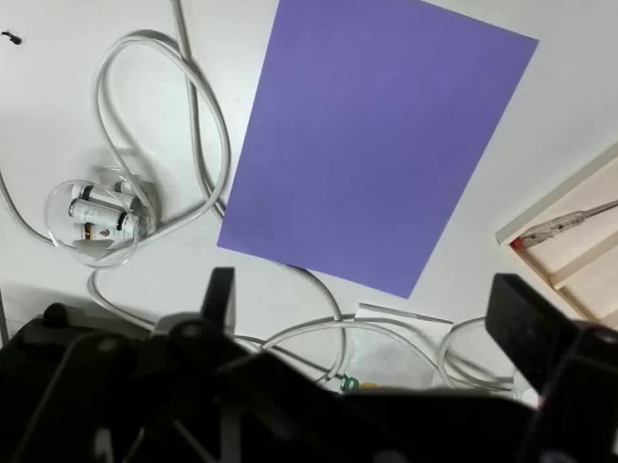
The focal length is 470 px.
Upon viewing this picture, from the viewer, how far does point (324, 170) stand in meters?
0.563

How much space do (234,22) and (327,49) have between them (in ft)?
0.339

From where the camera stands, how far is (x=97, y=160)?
0.585 m

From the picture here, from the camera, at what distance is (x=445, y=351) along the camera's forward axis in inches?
25.92

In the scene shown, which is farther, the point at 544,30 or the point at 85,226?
the point at 85,226

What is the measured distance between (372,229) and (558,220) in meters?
0.207

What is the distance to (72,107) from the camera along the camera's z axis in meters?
0.557

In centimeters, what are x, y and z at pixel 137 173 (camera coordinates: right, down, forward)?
(-21.9, -7.4, 58.8)

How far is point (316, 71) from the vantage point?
0.515m

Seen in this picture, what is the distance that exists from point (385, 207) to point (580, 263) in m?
0.235

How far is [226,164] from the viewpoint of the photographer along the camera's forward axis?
1.852ft

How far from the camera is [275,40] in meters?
0.504

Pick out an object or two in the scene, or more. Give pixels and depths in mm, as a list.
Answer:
- pen (559, 226): 558 mm
- partly cut-off tray (588, 172): 533 mm

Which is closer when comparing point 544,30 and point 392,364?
point 544,30

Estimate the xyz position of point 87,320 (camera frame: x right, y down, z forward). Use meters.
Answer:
(-0.341, 0.137, 0.704)

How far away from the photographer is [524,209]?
1.844 feet

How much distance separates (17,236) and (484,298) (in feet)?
2.117

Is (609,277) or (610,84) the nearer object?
(610,84)
